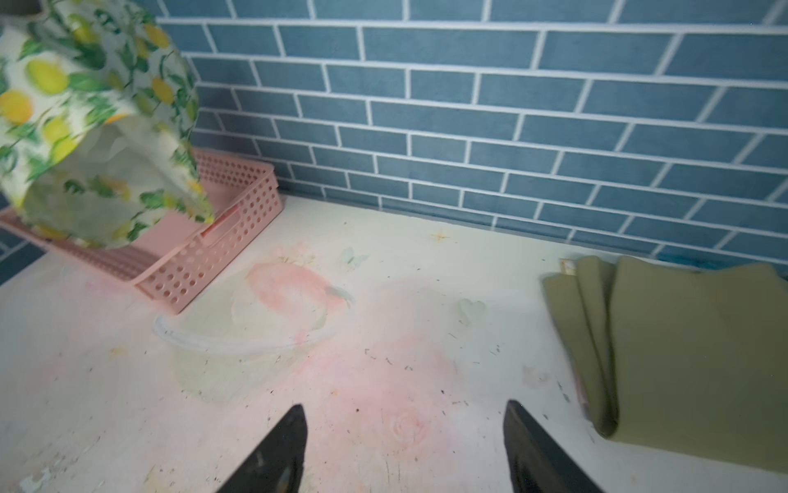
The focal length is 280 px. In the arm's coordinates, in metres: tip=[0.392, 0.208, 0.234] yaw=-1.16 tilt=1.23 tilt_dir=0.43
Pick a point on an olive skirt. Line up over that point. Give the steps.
Olive skirt: pixel (690, 358)
Spot straight below the gripper: below the picture
Gap right in the picture ≈ 0.280 m
Gap up in the picture ≈ 0.090 m
Picture right, in the arm's axes = (cos(yaw), sin(yaw)) = (cos(-1.16), sin(-1.16)) = (0.399, -0.917)
Picture up, in the arm's axes = (-sin(yaw), cos(yaw)) = (0.917, 0.399)
Move = gap right · picture right + gap up · picture up = 0.280 · (0.399, -0.917) + 0.090 · (0.917, 0.399) = (0.194, -0.221) m
Target = tip + move = (0.392, 0.208) + (0.194, -0.221) = (0.586, -0.013) m
Length of the move = √(0.194² + (-0.221)²) = 0.294 m
Lined up to begin with (within 0.02 m)? 0.294 ≥ 0.02, so no
